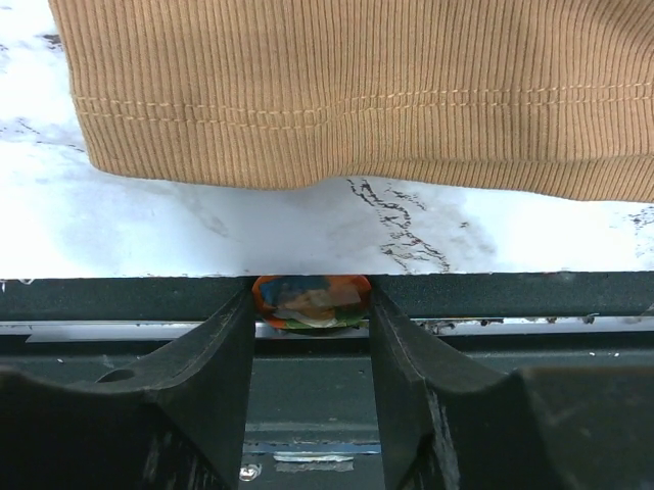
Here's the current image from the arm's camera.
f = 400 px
* **the small round brooch at column 312, row 300 depth value (mm):** 138
* **3D distance between the point at column 183, row 366 and the small round brooch at column 312, row 300 (mm):** 62
* **camera range to the point at column 374, row 216 (mm):** 110
